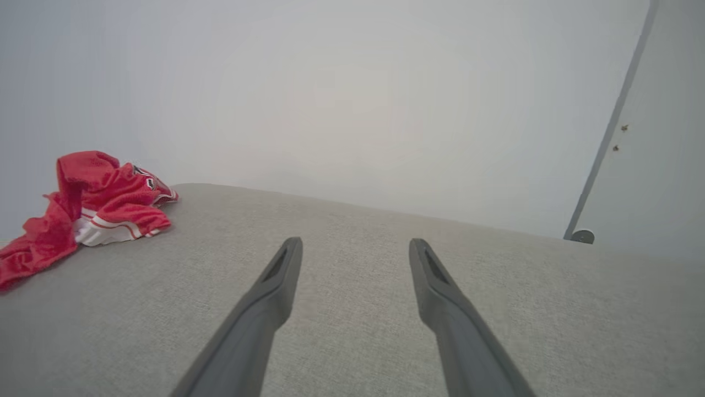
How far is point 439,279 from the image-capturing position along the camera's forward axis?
0.086 meters

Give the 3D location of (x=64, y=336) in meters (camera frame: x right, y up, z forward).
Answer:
(-0.268, -0.131, 0.235)

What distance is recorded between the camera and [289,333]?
0.229 meters

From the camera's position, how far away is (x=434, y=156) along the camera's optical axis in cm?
56.3

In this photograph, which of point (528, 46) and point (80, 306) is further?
point (528, 46)

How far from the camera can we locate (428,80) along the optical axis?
1.662 feet

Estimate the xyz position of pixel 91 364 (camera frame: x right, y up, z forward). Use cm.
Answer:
(-21.7, -14.0, 21.1)

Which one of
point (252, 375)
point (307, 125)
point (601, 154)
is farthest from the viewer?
point (307, 125)

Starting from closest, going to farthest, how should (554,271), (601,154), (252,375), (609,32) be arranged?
(252,375) → (554,271) → (609,32) → (601,154)

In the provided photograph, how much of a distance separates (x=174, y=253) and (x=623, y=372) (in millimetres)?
453

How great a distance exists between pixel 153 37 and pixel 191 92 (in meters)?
0.162

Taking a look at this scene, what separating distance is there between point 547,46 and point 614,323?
40.9cm

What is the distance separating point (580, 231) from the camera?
55.8 cm

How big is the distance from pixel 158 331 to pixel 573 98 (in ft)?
2.109

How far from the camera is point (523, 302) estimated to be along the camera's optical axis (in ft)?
0.815

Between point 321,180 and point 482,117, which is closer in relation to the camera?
point 482,117

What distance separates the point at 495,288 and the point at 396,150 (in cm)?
37.5

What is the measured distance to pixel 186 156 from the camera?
78.7 cm

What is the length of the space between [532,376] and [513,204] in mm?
423

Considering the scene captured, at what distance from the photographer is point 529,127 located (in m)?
0.479

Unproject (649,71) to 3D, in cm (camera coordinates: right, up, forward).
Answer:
(48.0, 20.1, 40.4)

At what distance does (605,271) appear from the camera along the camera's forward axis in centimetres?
29.2

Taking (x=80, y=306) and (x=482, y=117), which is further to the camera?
(x=482, y=117)
